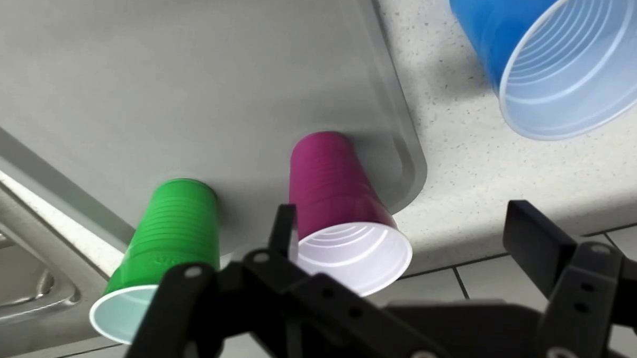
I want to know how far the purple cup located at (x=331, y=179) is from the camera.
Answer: 10.9 in
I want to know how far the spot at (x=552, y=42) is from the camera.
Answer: 9.5 in
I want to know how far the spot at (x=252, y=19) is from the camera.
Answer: 10.3 in
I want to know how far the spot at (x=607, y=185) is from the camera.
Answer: 17.3 in
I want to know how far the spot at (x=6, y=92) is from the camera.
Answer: 10.9 in
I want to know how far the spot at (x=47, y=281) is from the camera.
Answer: 18.2 in
